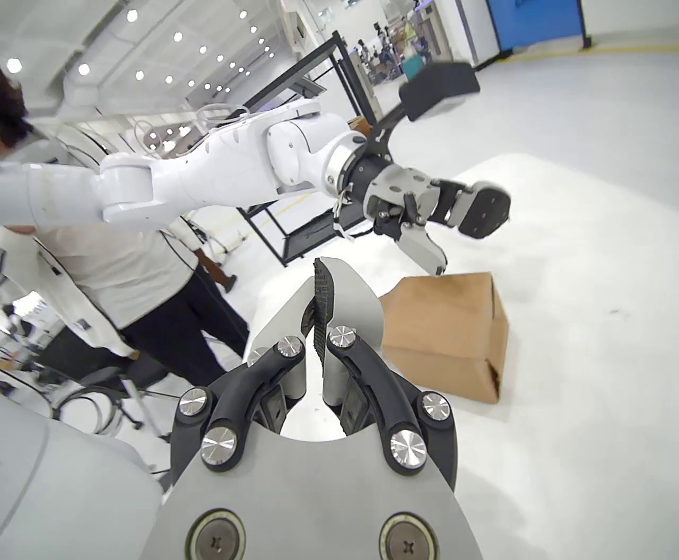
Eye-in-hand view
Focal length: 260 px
[request] So how far away from us is the point at 363,544 in this picture (m)? Reply in plain English.
[reply] The depth of the point at 363,544 is 0.048 m.
[request] What's the depth of the point at 66,426 in this frame (m)? Reply in plain English.
[reply] The point at 66,426 is at a depth of 0.326 m.
[request] Which is farther from the spot the photo was taken from, the point at 407,237 or the point at 451,24? Reply in plain English.
[reply] For the point at 407,237 versus the point at 451,24, the deeper object is the point at 451,24.
[request] From where this photo was taken, how far away is the point at 146,533 (m)? Reply in plain English.
[reply] From the viewpoint of this photo, the point at 146,533 is 0.325 m away.
[request] How far away does the point at 497,407 sit from the point where this was shot (m)? Reply in plain English.
[reply] The camera is separated from the point at 497,407 by 0.205 m.
[request] Roughly how far is the point at 66,426 from the point at 497,407 in the actual scene (m)? Reply in plain English.
[reply] The distance from the point at 66,426 to the point at 497,407 is 0.513 m.
[request] From where this photo was taken, how far away is the point at 542,327 (m)? Reply in plain English.
[reply] The point at 542,327 appears at a camera distance of 0.226 m.
